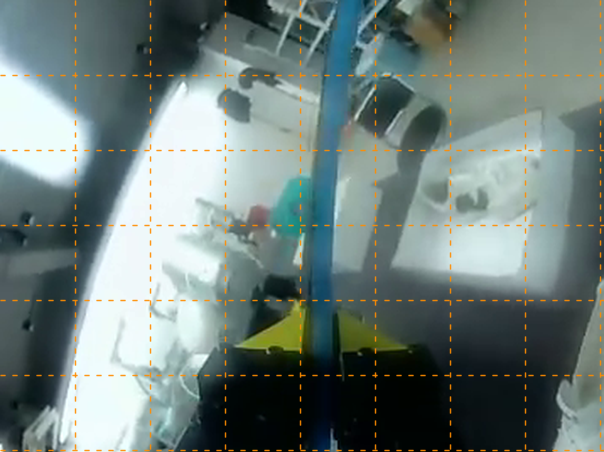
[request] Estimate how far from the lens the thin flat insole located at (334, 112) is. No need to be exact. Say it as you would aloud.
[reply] Ten centimetres
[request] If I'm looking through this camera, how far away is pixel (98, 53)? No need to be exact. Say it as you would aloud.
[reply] Three hundred eighteen centimetres
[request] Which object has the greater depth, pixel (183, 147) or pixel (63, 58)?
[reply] Pixel (183, 147)
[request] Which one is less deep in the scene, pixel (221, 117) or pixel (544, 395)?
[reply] Pixel (544, 395)
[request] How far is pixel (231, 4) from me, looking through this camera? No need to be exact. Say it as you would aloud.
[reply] Four hundred fifty-two centimetres
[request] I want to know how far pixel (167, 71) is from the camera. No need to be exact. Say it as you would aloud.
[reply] Four hundred thirty-nine centimetres
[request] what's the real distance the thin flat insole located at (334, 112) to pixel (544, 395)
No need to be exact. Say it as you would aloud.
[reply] Fifty-two centimetres
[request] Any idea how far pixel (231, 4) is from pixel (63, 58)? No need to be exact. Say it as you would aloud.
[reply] Two hundred eighty-seven centimetres
